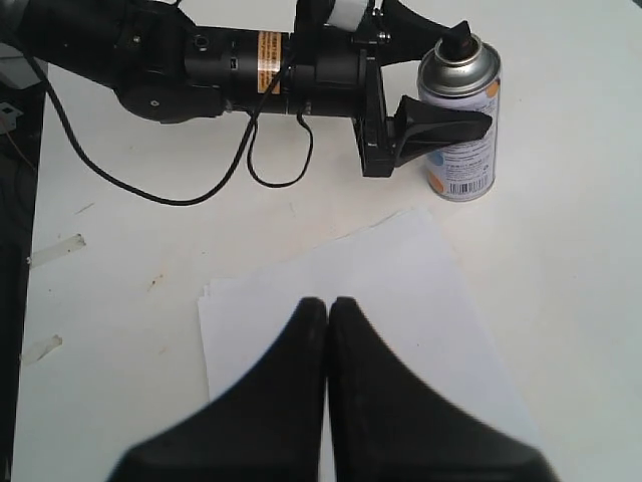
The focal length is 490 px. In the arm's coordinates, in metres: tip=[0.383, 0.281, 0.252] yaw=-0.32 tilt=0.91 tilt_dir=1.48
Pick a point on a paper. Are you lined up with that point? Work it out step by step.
Paper: at (395, 265)
Spot straight below the gripper: (419, 457)
Gap right in the image ~ -0.007 m
Gap up in the image ~ 0.147 m
Image right, in the arm's axes = (cos(yaw), sin(yaw)) = (cos(-0.32), sin(-0.32)) = (0.949, -0.315)
Image up, in the arm's axes = (-sin(yaw), cos(yaw)) = (0.315, 0.949)
Move = gap right * image right + gap up * image up = -0.007 * (0.949, -0.315) + 0.147 * (0.315, 0.949) = (0.040, 0.142) m
Target = tip + move = (0.383, 0.281) + (0.040, 0.142) = (0.423, 0.423) m
Length of the move = sqrt(0.040**2 + 0.142**2) = 0.148 m
Lined up (within 0.02 m)? 0.148 >= 0.02, so no
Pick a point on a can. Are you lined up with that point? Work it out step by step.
Can: at (464, 82)
Spot straight below the gripper: (419, 457)
Gap right in the image ~ 0.061 m
Gap up in the image ~ 0.220 m
Image right, in the arm's axes = (cos(yaw), sin(yaw)) = (cos(-0.32), sin(-0.32)) = (0.949, -0.315)
Image up, in the arm's axes = (-sin(yaw), cos(yaw)) = (0.315, 0.949)
Move = gap right * image right + gap up * image up = 0.061 * (0.949, -0.315) + 0.220 * (0.315, 0.949) = (0.127, 0.190) m
Target = tip + move = (0.383, 0.281) + (0.127, 0.190) = (0.510, 0.471) m
Length of the move = sqrt(0.127**2 + 0.190**2) = 0.229 m
Lined up (within 0.02 m)? 0.229 >= 0.02, so no
